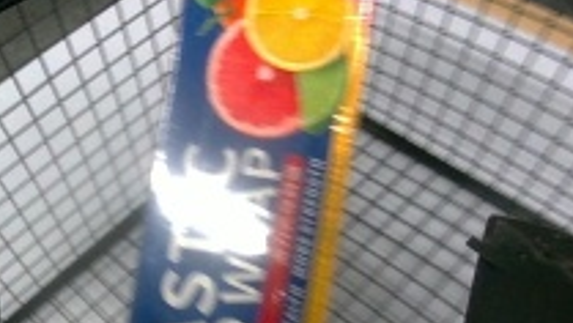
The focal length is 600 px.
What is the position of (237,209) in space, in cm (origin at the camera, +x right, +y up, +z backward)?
(-1.3, -1.3, -15.5)

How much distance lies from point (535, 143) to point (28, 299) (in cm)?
27.9

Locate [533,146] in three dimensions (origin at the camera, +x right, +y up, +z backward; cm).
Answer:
(12.7, 0.7, -34.6)

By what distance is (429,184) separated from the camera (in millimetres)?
331

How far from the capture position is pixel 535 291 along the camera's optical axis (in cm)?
8.3

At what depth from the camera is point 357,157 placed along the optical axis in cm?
34.1

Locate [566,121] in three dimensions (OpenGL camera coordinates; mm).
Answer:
(145, 20, -353)

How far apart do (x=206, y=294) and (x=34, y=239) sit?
0.635 ft

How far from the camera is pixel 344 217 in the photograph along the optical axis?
1.042ft

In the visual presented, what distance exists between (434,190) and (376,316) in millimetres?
78

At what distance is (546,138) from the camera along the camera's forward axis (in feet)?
1.144

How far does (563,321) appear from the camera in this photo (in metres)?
0.078

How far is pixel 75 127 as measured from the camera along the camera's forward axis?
35.2cm

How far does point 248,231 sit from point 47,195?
0.211 meters

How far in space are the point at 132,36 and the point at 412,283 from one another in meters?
0.238

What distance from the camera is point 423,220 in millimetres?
318

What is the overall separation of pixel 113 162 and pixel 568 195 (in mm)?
239

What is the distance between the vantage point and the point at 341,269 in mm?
300
